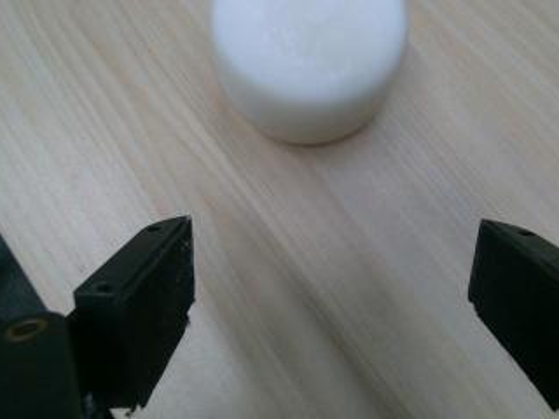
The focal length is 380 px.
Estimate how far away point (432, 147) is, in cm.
14.8
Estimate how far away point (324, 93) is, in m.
0.112
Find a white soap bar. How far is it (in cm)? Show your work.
Location: (310, 53)
Endpoints: (219, 72), (397, 72)
Span in pixels = 397 - 219 = 178 px
Physical span ≈ 5.6 cm
Distance = focal length · physical span / span in pixels = 380 · 5.6 / 178 = 12.0 cm
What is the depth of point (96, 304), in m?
0.061
